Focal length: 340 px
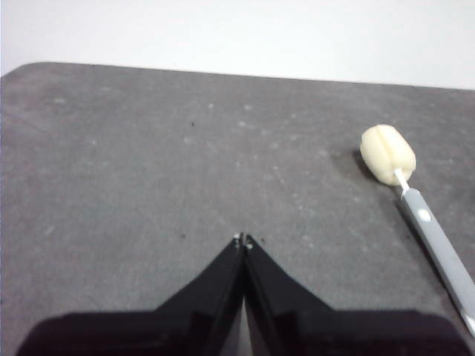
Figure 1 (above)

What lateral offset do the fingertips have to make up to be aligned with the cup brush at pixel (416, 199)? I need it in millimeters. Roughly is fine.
179 right
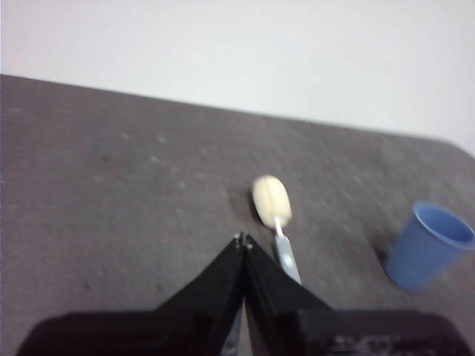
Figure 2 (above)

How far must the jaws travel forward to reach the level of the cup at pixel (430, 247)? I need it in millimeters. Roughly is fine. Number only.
251
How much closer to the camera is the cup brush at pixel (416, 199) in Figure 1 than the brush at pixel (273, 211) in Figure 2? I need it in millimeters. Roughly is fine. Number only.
134
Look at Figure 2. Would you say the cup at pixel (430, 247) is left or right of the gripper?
right
